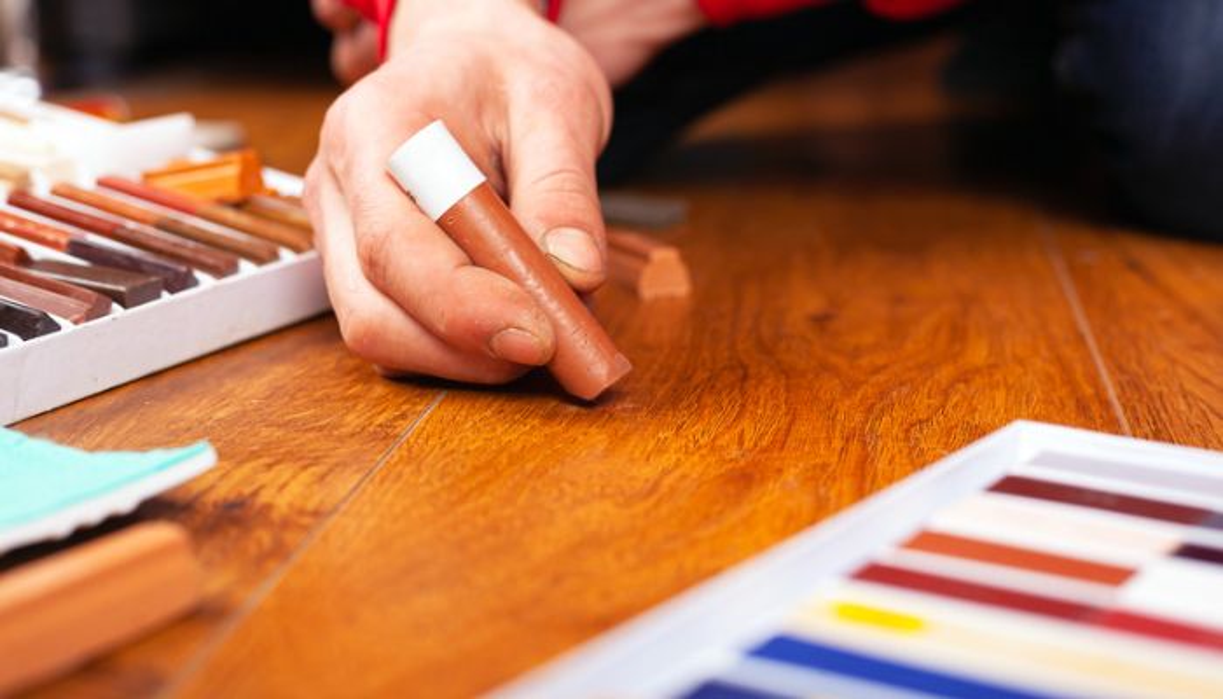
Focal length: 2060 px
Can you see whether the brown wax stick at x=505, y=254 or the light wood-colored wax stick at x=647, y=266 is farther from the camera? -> light wood-colored wax stick
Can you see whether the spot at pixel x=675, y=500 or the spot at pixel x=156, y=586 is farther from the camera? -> spot at pixel x=675, y=500
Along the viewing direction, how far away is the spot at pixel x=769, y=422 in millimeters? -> 478
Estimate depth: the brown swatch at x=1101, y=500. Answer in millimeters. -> 422
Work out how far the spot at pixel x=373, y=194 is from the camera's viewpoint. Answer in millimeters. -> 483
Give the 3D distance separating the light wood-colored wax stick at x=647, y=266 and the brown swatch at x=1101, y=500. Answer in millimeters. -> 204
